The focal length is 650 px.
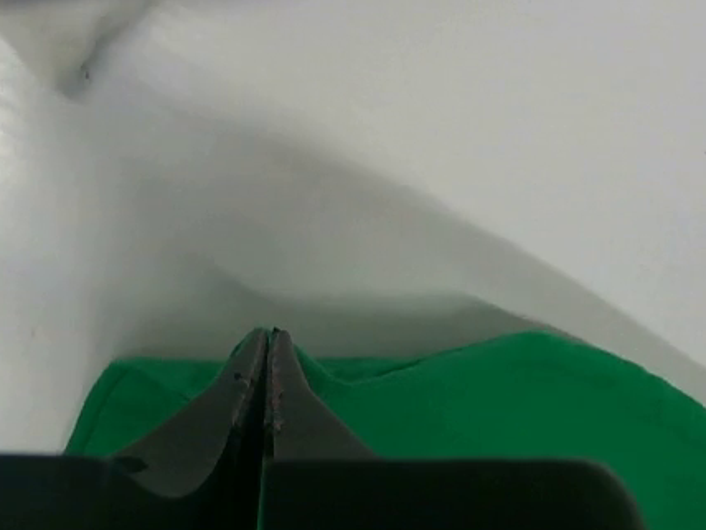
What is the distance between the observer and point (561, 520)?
33 millimetres

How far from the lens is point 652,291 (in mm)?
299

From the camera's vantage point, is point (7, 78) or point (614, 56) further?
point (614, 56)

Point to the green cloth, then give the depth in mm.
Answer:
(558, 415), 299 mm

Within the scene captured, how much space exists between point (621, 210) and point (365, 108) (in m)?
0.125

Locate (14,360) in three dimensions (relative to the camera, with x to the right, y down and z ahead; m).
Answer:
(-0.107, 0.030, 0.196)

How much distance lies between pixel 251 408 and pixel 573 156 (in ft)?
0.677

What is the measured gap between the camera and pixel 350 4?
21.8 centimetres

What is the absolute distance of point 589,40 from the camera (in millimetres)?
259

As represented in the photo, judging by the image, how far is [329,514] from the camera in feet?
0.106

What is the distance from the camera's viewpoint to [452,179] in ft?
0.811

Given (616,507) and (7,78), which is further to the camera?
(7,78)

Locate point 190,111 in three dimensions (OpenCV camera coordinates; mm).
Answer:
(-52, -49, 204)

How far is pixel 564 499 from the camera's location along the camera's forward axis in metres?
0.034

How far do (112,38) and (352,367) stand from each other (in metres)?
0.139

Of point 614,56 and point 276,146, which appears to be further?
point 614,56

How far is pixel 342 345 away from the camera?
9.55 inches

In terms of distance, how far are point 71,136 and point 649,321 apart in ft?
0.829
